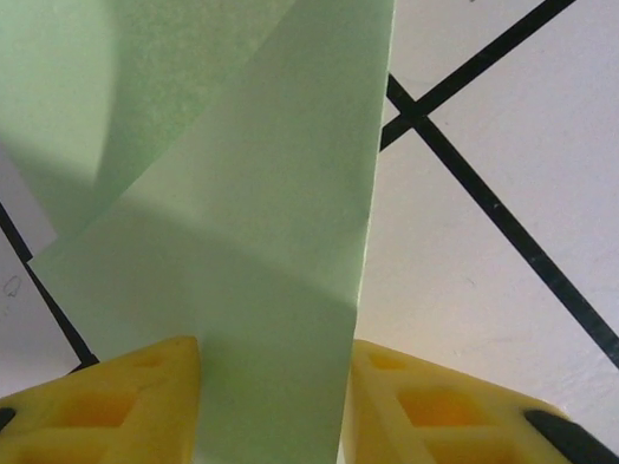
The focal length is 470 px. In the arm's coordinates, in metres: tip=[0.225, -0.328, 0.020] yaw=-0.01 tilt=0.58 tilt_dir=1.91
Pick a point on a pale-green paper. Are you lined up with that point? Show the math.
Pale-green paper: pixel (233, 242)
Where the gripper would land: (275, 349)
Gap right in the picture ≈ -0.010 m
Gap up in the picture ≈ 0.024 m
Picture right, in the arm's axes = (cos(yaw), sin(yaw)) = (cos(-0.01), sin(-0.01)) = (1.000, -0.010)
Picture up, in the arm's axes = (-sin(yaw), cos(yaw)) = (0.010, 1.000)
Move = gap right × picture right + gap up × picture up = -0.010 × (1.000, -0.010) + 0.024 × (0.010, 1.000) = (-0.010, 0.024) m
Target = tip + move = (0.225, -0.328) + (-0.010, 0.024) = (0.215, -0.304) m
Length of the move = √((-0.010)² + 0.024²) = 0.026 m
Lined up (within 0.02 m)? 0.026 ≥ 0.02, so no
